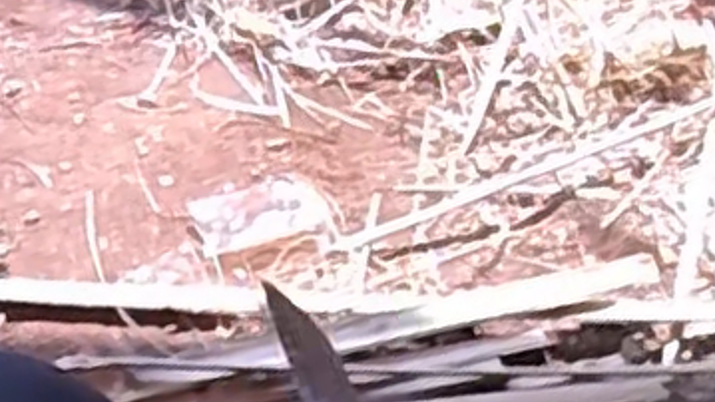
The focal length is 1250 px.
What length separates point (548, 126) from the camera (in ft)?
4.078

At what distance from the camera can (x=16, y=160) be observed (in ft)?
3.741

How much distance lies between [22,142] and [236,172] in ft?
0.668

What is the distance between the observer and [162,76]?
4.094 ft

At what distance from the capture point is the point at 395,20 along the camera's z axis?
130.1cm

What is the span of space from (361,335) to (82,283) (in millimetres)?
240

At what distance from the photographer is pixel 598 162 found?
1.203m

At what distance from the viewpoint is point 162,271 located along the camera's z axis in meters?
1.061

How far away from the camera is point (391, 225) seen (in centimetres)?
112.8

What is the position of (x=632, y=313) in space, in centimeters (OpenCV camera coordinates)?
(22.9, 9.4, 106.1)

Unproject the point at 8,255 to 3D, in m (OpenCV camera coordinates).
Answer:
(-0.297, 0.047, 1.057)

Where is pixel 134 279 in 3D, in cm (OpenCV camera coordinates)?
(-18.9, 6.6, 105.3)

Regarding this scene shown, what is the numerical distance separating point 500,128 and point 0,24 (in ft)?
1.733

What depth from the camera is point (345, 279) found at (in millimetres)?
1068

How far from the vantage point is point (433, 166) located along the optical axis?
3.944 feet
